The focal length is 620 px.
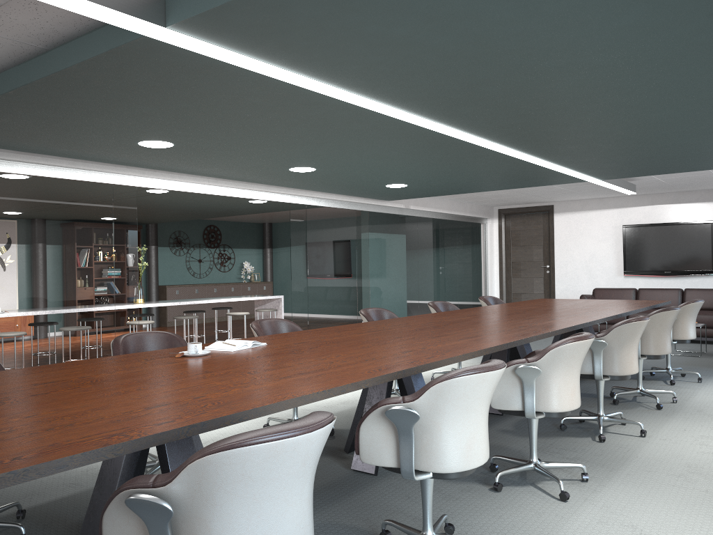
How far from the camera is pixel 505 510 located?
2774 mm

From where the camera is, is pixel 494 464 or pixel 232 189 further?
pixel 232 189

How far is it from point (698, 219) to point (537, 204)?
2539 millimetres

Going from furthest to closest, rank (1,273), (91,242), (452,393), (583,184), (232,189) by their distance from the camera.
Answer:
1. (583,184)
2. (232,189)
3. (91,242)
4. (1,273)
5. (452,393)

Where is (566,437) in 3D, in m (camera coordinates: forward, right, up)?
(3.92, 1.33, -1.08)

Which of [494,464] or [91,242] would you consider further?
[91,242]

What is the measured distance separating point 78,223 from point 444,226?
246 inches

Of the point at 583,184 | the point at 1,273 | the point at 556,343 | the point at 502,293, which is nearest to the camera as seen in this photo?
the point at 556,343

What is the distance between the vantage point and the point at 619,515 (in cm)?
269

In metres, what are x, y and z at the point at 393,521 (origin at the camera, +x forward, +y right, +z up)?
(2.44, 0.15, -1.00)

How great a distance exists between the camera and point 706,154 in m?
5.35

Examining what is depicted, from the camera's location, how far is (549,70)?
2962 mm

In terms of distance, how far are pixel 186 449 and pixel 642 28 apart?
2.38 meters

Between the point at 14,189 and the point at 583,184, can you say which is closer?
the point at 14,189

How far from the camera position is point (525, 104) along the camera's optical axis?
3598 millimetres

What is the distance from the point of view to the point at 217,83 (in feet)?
10.1

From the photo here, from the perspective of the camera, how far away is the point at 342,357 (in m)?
2.71

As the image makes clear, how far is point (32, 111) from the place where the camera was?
11.6 feet

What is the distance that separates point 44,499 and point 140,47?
2.18 meters

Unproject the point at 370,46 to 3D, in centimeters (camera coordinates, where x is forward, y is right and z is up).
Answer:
(260, 6, 93)

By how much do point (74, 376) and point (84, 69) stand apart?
142cm

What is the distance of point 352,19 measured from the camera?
7.60 ft

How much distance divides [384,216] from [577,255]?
12.6 ft
